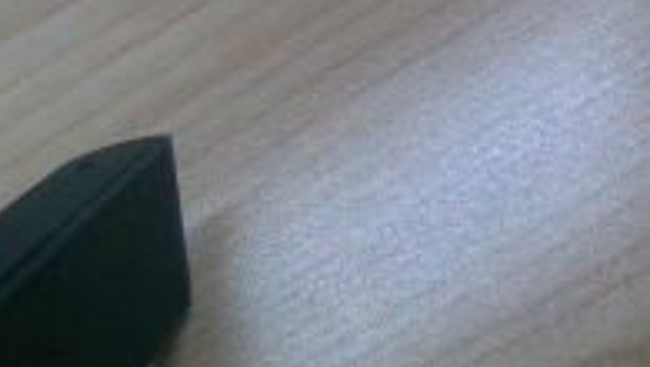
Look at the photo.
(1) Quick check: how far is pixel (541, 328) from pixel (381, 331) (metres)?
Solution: 0.025
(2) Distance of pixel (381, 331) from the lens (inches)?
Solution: 4.5
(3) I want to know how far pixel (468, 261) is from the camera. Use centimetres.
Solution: 11.7
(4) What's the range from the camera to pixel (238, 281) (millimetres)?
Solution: 123
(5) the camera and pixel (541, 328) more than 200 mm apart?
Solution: no
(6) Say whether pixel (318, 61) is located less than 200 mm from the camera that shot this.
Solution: yes
